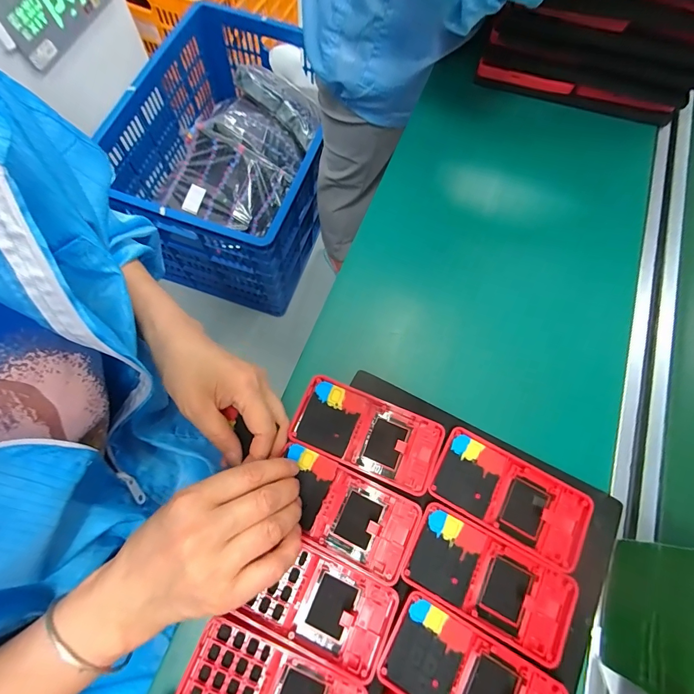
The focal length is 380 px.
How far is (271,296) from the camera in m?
1.064

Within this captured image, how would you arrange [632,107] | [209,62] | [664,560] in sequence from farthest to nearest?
[209,62], [632,107], [664,560]

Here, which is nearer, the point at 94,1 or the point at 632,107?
the point at 632,107

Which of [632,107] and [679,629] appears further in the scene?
[632,107]

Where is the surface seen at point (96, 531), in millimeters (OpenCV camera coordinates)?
(-187, 138, 283)

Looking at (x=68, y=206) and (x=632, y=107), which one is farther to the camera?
(x=632, y=107)

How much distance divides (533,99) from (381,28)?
0.223 m

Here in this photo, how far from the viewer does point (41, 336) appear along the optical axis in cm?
23.1

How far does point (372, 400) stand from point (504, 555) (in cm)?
15.9

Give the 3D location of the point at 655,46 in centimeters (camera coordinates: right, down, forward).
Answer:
(34.3, -33.4, 42.1)

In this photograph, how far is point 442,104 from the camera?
1.829 ft

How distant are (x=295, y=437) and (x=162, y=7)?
1.456m

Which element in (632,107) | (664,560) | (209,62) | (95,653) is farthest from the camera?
(209,62)

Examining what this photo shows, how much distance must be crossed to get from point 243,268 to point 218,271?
4.16 inches

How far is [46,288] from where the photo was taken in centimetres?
19.9

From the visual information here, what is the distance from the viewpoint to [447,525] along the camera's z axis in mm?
300

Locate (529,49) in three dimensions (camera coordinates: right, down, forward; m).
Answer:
(0.224, -0.365, 0.464)

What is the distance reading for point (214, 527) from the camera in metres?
0.231

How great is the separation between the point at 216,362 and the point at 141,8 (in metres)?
1.459

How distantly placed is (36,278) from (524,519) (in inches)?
14.62

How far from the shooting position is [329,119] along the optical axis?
0.688 meters

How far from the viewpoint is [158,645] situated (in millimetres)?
338

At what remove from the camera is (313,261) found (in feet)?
4.415
